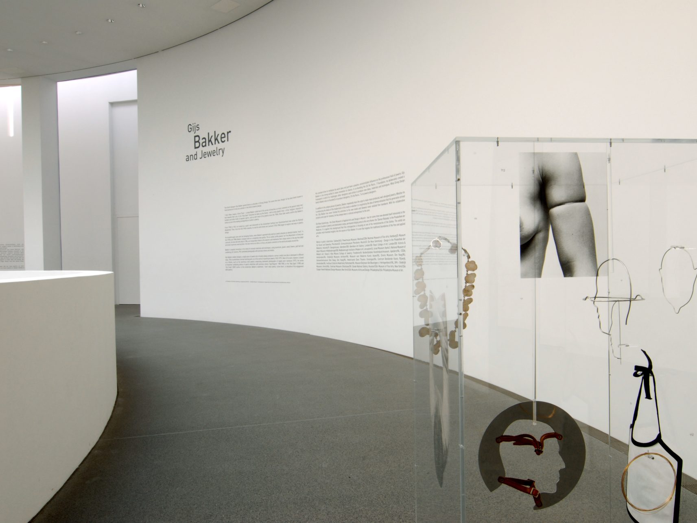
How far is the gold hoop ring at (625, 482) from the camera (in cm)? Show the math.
Edges: (648, 451), (648, 513)
Real size ≈ 19.1 cm
Size in pixels = 513 - 451 = 62 px
Focal length ≈ 510 px
Depth = focal length * real size / size in pixels = 510 * 19.1 / 62 = 157.1 cm
